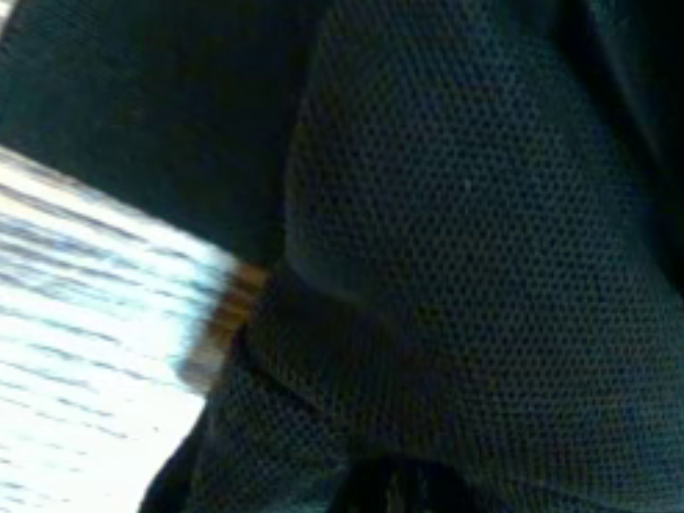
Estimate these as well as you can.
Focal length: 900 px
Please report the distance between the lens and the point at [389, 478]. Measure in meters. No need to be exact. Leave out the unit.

0.09

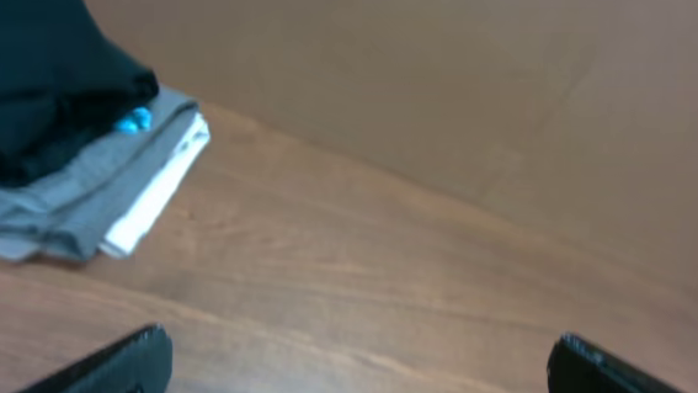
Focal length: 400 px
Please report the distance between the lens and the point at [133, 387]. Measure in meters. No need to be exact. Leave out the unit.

0.08

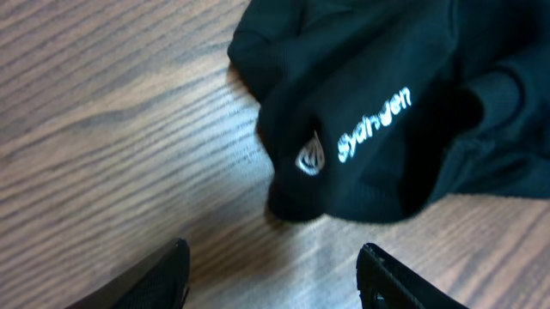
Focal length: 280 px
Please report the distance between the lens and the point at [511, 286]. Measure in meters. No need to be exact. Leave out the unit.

0.14

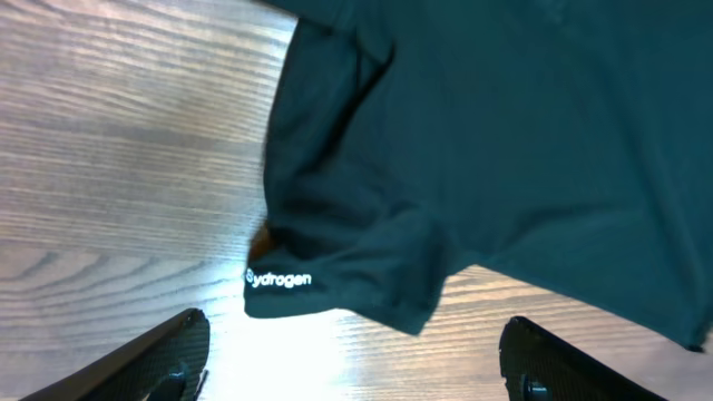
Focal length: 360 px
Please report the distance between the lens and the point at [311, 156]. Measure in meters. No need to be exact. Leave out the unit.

0.25

